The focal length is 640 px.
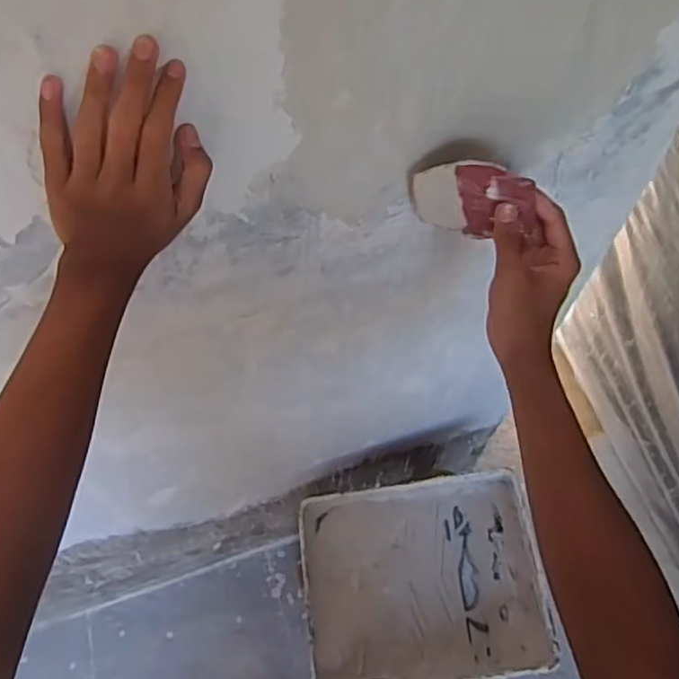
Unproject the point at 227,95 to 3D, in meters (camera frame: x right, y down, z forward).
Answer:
(-0.072, -0.156, 0.390)

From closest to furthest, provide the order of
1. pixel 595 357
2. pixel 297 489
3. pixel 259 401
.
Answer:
pixel 259 401
pixel 297 489
pixel 595 357

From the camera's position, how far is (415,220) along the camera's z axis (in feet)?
1.841

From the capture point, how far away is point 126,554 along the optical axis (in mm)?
1187

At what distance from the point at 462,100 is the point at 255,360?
0.368 meters

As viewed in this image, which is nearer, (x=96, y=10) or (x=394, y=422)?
(x=96, y=10)

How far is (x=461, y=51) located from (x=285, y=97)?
122mm

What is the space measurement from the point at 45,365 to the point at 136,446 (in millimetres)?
393

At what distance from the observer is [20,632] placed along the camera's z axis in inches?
14.94

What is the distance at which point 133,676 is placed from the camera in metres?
1.355

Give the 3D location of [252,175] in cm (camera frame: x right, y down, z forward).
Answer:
(-6.5, -12.2, 46.0)

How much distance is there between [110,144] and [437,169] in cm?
24.5

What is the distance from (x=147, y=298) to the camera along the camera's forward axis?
54.9 cm

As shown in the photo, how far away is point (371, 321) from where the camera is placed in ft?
2.322

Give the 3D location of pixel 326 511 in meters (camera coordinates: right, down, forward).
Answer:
(-0.022, 0.268, 1.056)

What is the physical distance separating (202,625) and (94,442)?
0.819m

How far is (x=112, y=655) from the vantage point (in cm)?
136.9

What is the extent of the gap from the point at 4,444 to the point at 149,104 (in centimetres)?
22.2

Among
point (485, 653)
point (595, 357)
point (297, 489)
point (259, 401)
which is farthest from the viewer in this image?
point (595, 357)

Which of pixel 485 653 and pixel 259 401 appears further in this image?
pixel 485 653

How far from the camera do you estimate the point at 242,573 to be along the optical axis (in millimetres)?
1452

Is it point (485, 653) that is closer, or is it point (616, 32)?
point (616, 32)

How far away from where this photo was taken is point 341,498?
1.060m
